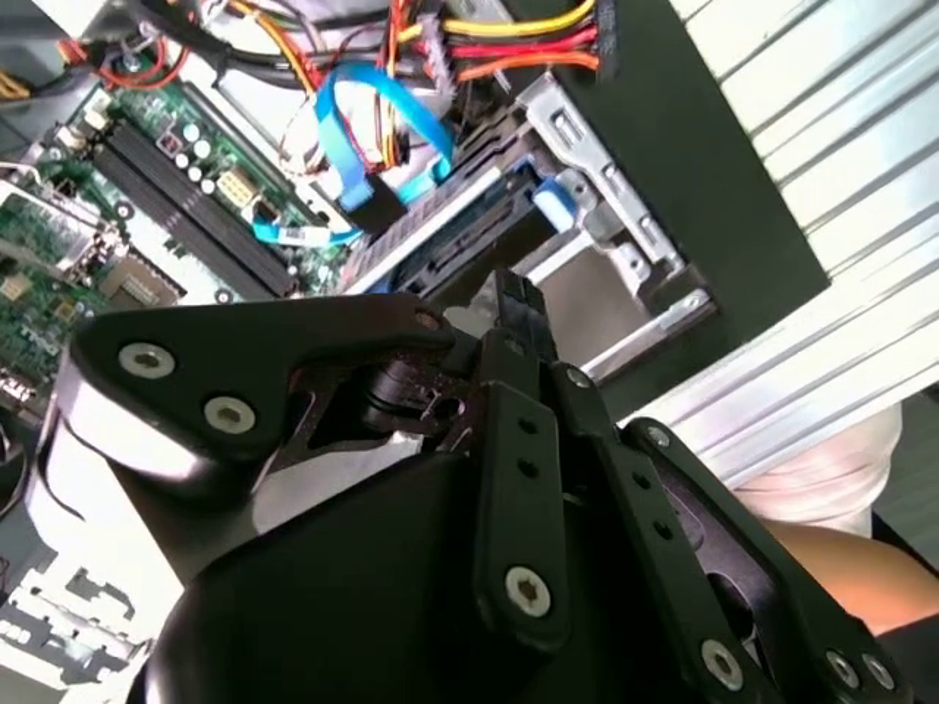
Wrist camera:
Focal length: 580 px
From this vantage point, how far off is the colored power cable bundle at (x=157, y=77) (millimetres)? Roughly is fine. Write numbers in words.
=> Two hundred ninety-nine millimetres.
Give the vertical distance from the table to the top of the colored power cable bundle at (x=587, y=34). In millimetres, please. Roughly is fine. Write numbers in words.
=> One hundred seventy-nine millimetres.
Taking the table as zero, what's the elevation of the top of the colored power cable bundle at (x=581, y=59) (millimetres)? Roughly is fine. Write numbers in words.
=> One hundred seventy-nine millimetres.
